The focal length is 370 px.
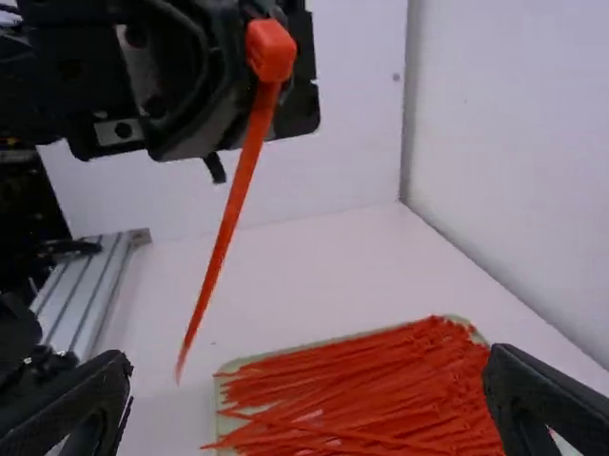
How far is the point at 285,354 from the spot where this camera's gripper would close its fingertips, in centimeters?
45.0

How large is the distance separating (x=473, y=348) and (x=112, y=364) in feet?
1.713

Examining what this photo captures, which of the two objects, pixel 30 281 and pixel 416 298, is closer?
pixel 416 298

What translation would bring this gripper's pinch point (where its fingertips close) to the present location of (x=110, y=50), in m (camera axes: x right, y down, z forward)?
(-0.068, -0.098, 0.033)

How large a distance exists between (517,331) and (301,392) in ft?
1.086

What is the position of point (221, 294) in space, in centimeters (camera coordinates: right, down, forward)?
(-15.0, 11.0, 66.5)

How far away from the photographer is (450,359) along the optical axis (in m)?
0.489

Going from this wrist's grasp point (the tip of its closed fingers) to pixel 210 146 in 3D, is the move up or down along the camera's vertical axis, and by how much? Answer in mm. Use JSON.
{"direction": "up", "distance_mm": 63}

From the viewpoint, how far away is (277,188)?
86.9 cm

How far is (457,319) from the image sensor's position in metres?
0.565

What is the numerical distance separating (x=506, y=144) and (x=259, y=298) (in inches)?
19.20

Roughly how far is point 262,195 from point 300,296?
1.018 feet

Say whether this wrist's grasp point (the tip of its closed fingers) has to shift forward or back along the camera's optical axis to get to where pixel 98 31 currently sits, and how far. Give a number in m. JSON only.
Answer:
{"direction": "forward", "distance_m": 0.027}

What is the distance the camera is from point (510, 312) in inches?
22.82

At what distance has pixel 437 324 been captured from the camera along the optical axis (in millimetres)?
552

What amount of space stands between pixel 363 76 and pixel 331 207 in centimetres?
30.9

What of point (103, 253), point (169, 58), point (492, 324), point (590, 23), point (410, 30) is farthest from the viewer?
point (410, 30)

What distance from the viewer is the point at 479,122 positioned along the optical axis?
66.4 cm

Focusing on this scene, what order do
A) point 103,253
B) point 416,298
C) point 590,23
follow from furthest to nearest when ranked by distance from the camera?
point 103,253 → point 416,298 → point 590,23

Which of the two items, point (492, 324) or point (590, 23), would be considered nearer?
point (590, 23)

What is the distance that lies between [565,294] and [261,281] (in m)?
0.488

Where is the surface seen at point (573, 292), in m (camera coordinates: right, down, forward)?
(0.383, 0.086, 0.529)

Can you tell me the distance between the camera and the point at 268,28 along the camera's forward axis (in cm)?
7.2

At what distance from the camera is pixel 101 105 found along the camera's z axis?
0.136 m

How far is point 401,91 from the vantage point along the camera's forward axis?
850 millimetres

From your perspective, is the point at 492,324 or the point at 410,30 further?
the point at 410,30

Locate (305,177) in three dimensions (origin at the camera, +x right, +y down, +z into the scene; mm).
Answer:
(1, -129, 875)
